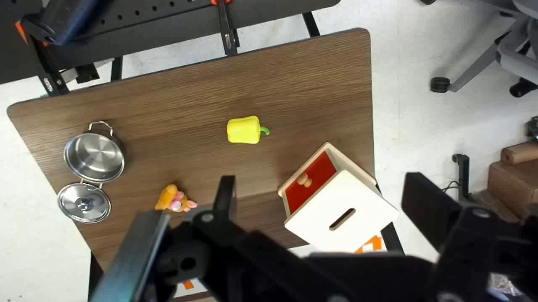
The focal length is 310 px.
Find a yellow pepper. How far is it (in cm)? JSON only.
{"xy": [243, 128], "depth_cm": 53.9}
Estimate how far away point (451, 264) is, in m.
0.081
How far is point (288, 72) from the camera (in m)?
0.527
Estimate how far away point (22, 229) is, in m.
1.511
